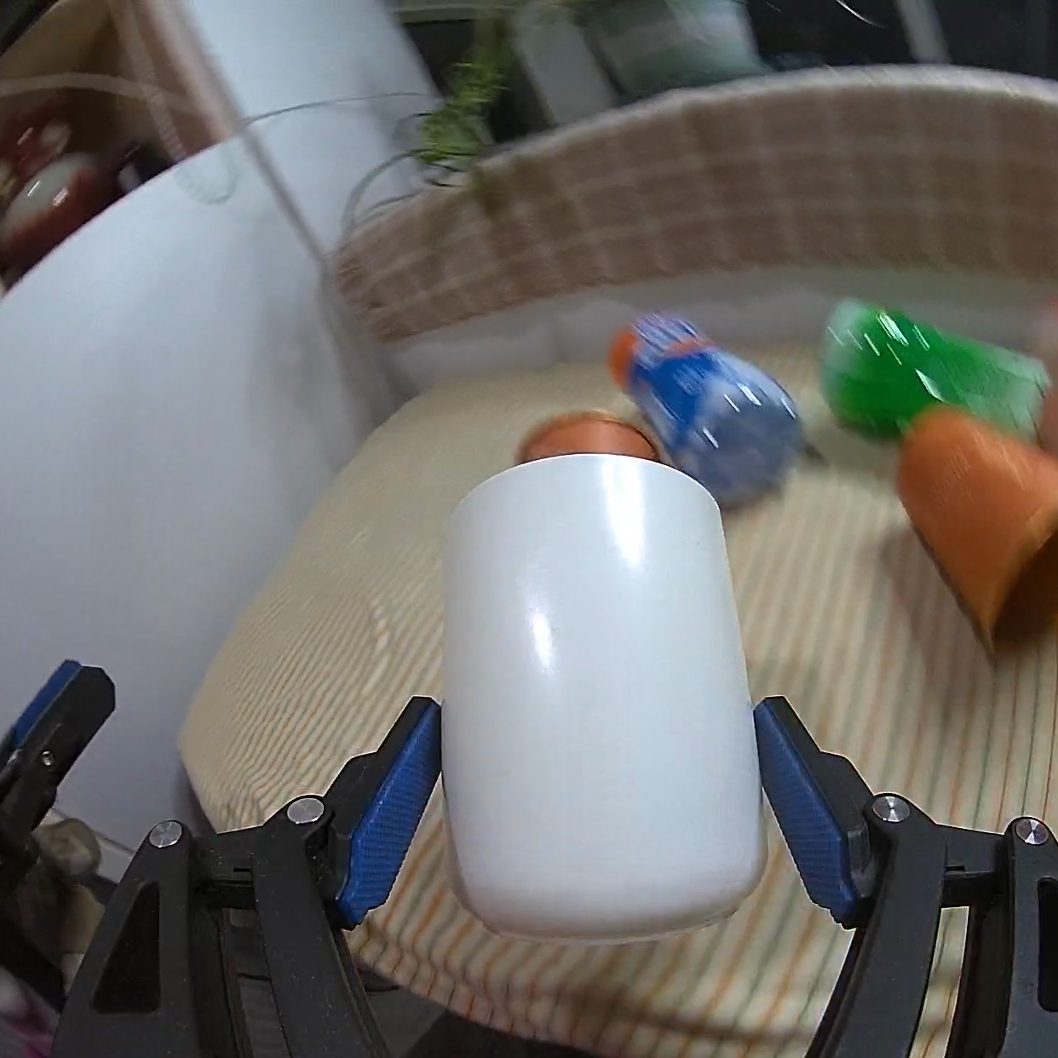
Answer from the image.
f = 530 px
The plain white cup at (601, 774) is roughly 6.3cm across.
Of the green bottle at (886, 367) and the striped cushion at (355, 617), the camera is farther from the striped cushion.
Between the plain white cup at (601, 774) and the orange patterned cup at (1018, 528), the nearer to the camera turns out to be the plain white cup.
